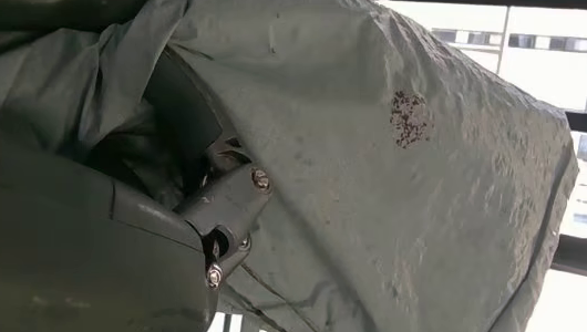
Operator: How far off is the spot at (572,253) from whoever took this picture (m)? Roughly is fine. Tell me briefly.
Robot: 2.0 meters, roughly.
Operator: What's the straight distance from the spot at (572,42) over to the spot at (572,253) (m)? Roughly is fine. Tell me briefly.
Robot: Around 0.9 meters, point to point.
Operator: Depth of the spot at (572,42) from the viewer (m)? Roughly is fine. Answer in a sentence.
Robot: I'd estimate 2.0 meters.
